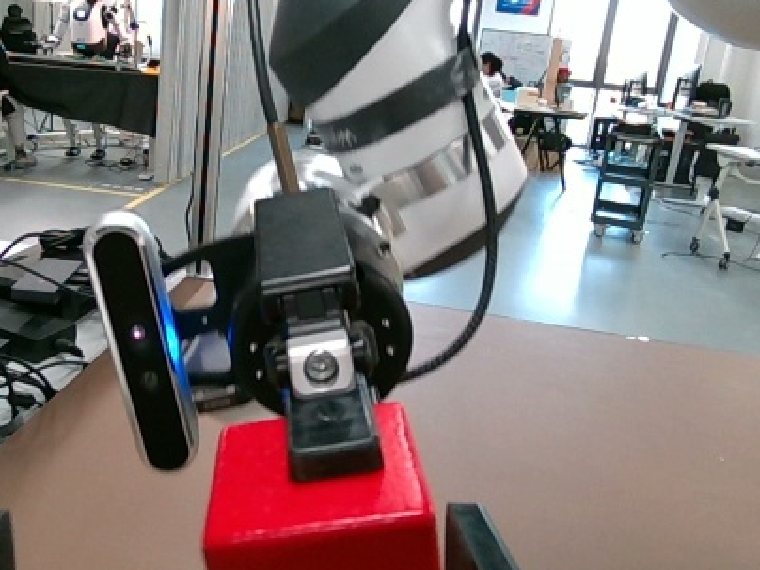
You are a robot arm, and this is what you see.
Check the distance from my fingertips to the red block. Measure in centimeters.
3.4 centimetres
